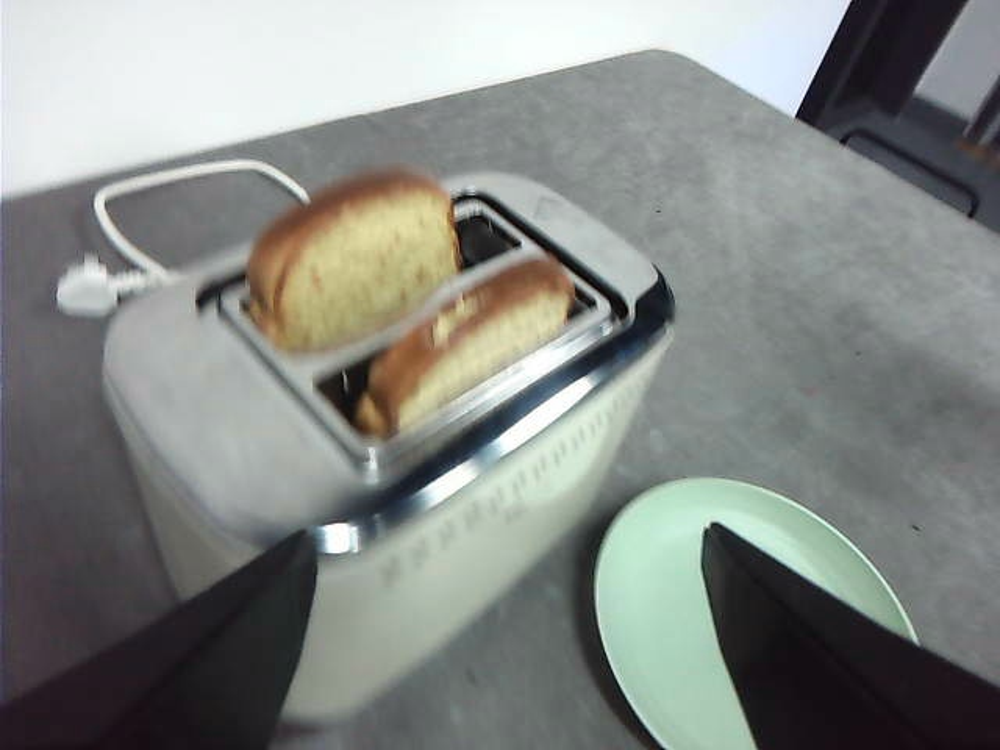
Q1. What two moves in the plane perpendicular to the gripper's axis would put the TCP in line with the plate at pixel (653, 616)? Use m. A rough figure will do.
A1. To line the gripper up with the plate at pixel (653, 616) in its own frame, it should move 0.09 m to the right and 0.22 m down.

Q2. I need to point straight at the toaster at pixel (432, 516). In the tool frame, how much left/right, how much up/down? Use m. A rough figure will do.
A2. Move 0.03 m to the left and 0.07 m down.

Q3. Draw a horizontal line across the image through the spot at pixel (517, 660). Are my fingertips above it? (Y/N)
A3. Y.

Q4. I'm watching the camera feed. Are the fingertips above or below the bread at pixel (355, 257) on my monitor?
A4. In the photo, the fingertips are below the bread at pixel (355, 257).

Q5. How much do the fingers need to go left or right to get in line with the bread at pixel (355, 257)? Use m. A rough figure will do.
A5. 0.07 m to the left or so.

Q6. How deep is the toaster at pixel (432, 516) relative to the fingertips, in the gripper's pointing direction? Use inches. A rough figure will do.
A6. 5 in or so.

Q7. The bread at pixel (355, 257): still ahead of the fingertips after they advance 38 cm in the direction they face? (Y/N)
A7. N

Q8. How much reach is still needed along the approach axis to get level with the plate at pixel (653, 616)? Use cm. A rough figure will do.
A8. 25 cm from the fingertips.

